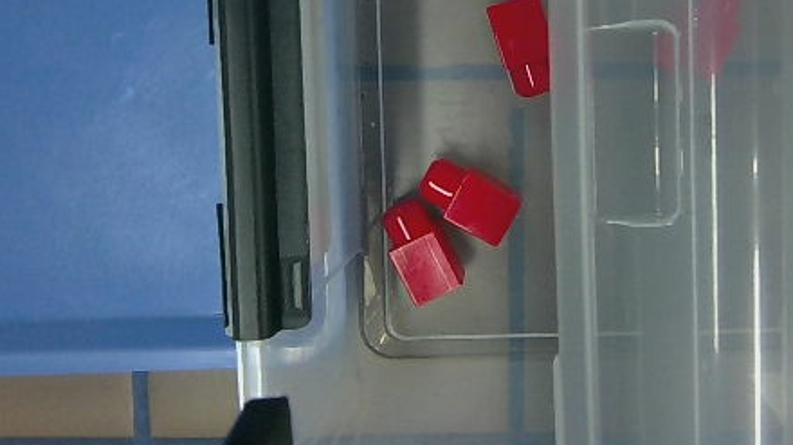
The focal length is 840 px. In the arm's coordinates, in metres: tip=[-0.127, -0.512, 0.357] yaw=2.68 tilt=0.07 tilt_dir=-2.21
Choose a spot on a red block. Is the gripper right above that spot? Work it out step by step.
Red block: at (478, 206)
Where the gripper would land: (496, 184)
Offset right in the image ~ -0.011 m
Offset up in the image ~ -0.012 m
Image right, in the arm's axes = (cos(yaw), sin(yaw)) = (cos(2.68), sin(2.68)) = (-0.895, 0.445)
Image up, in the arm's axes = (-sin(yaw), cos(yaw)) = (-0.445, -0.895)
Move = offset right * image right + offset up * image up = -0.011 * (-0.895, 0.445) + (-0.012) * (-0.445, -0.895) = (0.015, 0.006) m
Goal = tip + move = (-0.127, -0.512) + (0.015, 0.006) = (-0.112, -0.506) m
Distance to move = sqrt(0.015**2 + 0.006**2) = 0.016 m
Lined up (within 0.02 m)? 0.016 < 0.02, so yes
